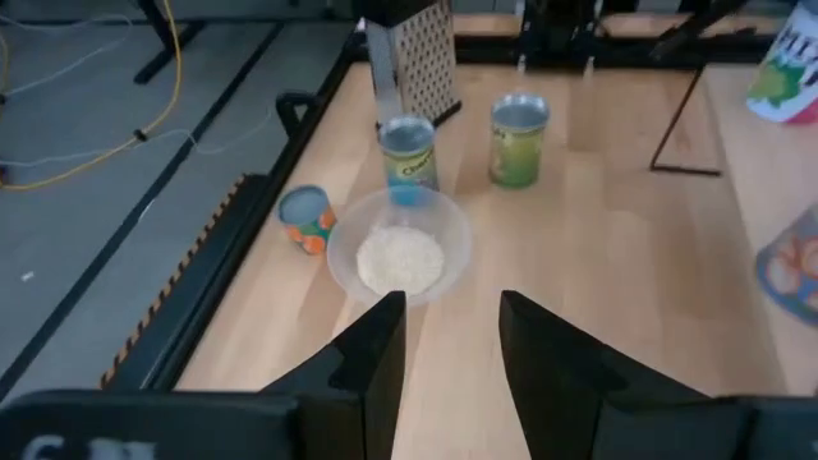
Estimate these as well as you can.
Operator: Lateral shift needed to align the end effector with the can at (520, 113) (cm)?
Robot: The sideways correction needed to align the end effector with the can at (520, 113) is 11.6 centimeters to the right.
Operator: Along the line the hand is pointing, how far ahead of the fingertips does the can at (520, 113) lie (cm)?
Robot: To be level with the can at (520, 113), the gripper must still advance 41.3 centimeters.
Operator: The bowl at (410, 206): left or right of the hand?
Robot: To grasp the bowl at (410, 206), the jaws have to slide left.
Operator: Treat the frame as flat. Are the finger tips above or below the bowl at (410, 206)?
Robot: In the frame, the finger tips are below the bowl at (410, 206).
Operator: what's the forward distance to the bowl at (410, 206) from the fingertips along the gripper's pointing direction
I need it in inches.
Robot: In the pointing direction, the distance still to close between the jaws and the bowl at (410, 206) is 15.1 inches.
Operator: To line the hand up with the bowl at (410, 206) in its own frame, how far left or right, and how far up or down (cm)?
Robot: The alignment correction needed for the bowl at (410, 206) in gripper coordinates is 1.4 centimeters to the left and 8.3 centimeters down.
